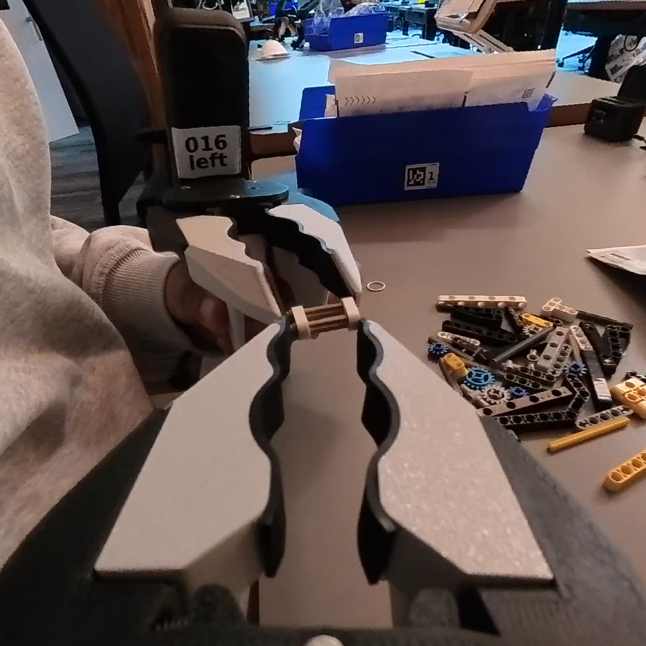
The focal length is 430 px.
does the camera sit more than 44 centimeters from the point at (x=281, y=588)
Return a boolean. false
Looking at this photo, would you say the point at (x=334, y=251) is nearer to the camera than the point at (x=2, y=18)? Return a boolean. true
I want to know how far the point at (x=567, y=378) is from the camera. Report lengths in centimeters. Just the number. 27.9
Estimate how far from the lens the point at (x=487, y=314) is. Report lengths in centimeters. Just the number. 34.3
